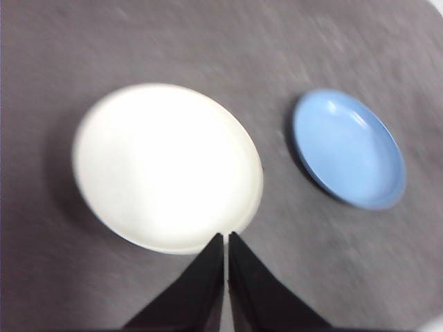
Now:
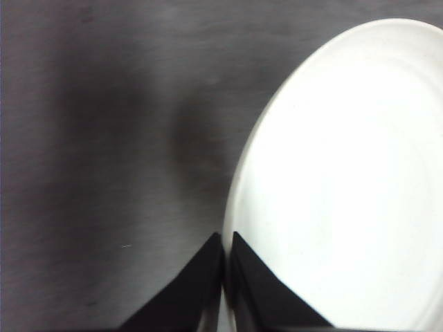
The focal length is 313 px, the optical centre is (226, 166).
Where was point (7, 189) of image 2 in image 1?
[7, 113]
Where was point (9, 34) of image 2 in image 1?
[5, 19]
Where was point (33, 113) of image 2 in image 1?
[24, 67]
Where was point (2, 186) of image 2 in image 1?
[3, 110]
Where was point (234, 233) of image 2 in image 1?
on the gripper
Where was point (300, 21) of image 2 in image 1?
[218, 21]
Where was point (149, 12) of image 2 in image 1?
[106, 10]
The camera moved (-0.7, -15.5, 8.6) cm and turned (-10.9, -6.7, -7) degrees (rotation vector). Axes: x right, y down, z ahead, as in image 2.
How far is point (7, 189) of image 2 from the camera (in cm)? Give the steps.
In image 1: (7, 113)
Lens distortion: small
With the camera's turn undone = (7, 113) rotated by (10.9, 6.7, 7) degrees = (58, 31)
Disparity in y = 31 − 189 = -158 px
Pixels from centre = 31 − 166 = -135 px
Depth = (focal length × move down − pixels from centre × move ahead) / disparity = (313 × (-15.5) − (-135) × 8.6) / (-158) = (-4851.5 − (-1161)) / (-158) = -3690.5 / (-158) = 23.4 cm
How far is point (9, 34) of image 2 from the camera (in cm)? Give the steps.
In image 1: (5, 19)
Lens distortion: small
With the camera's turn undone = (5, 19) rotated by (10.9, 6.7, 7) degrees = (57, -73)
Disparity in y = -73 − 34 = -107 px
Pixels from centre = -73 − 166 = -239 px
Depth = (focal length × move down − pixels from centre × move ahead) / disparity = (313 × (-15.5) − (-239) × 8.6) / (-107) = (-4851.5 − (-2055.4)) / (-107) = -2796.1 / (-107) = 26.1 cm
